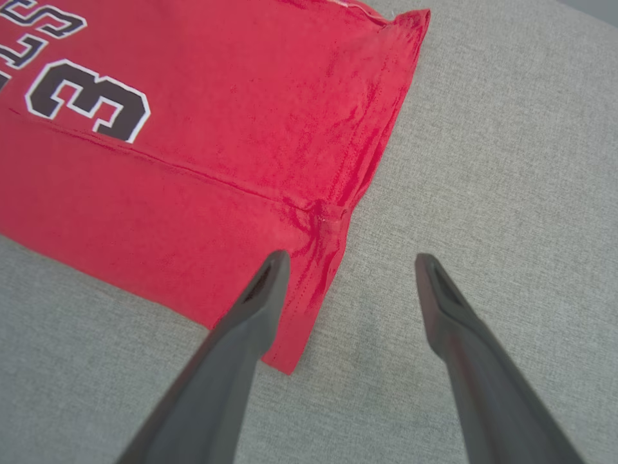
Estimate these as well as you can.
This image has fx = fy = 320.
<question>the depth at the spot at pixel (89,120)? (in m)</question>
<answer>Roughly 0.211 m.</answer>
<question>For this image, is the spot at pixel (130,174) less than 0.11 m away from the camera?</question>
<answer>No.</answer>
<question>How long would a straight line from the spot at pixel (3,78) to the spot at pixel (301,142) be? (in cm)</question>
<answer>Roughly 20.8 cm.</answer>
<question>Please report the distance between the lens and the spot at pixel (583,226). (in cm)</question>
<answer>Roughly 19.7 cm.</answer>
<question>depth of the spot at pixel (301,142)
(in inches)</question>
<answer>Roughly 8.1 in.</answer>
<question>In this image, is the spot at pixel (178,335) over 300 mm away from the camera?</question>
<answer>No.</answer>
